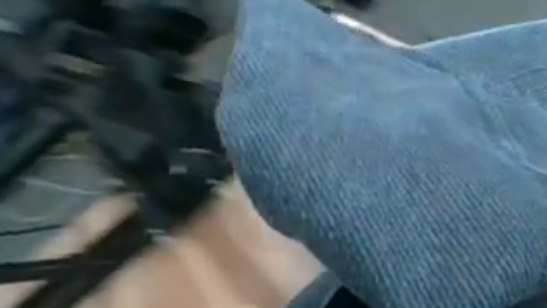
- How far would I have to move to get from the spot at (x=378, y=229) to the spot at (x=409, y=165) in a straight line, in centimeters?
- Around 1.1cm.
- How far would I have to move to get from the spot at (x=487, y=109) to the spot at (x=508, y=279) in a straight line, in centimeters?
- Around 2.7cm.
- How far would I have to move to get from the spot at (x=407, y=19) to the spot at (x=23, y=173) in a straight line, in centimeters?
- Around 181.6cm.
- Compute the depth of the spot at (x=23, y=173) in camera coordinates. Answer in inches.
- About 45.6in.
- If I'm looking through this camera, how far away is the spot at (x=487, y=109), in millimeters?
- The camera is 84mm from the spot at (x=487, y=109).
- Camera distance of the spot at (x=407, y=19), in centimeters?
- Depth: 246.8cm.
